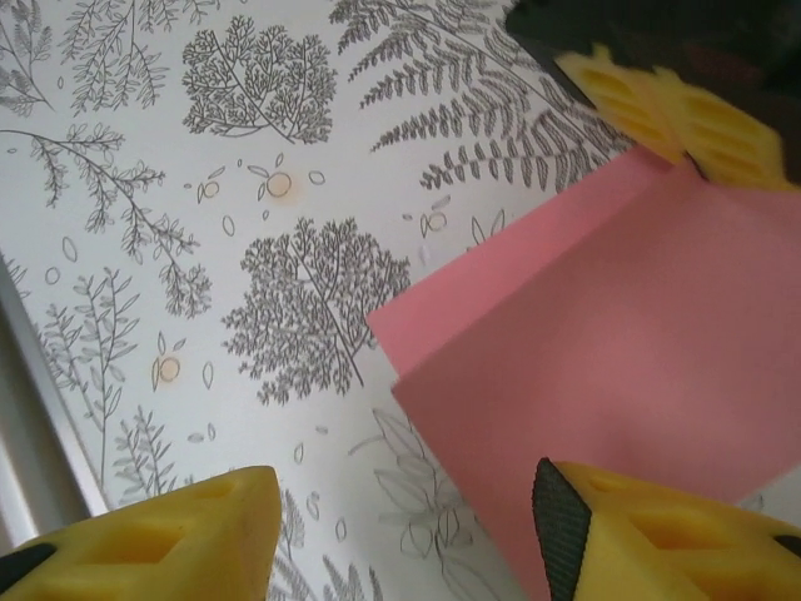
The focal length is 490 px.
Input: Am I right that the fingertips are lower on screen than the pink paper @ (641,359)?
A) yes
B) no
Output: A
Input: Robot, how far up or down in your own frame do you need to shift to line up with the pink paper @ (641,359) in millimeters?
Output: up 4mm
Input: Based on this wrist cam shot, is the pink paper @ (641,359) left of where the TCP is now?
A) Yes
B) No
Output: B
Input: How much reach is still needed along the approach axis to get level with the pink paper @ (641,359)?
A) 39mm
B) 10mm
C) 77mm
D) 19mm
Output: A
